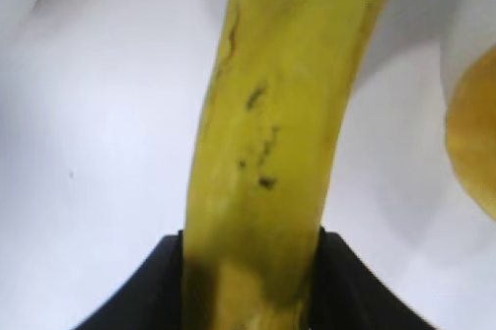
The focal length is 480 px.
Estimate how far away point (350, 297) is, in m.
0.087
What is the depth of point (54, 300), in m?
0.208
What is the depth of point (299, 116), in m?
0.094
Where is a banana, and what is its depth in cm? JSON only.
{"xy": [304, 7], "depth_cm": 9.0}
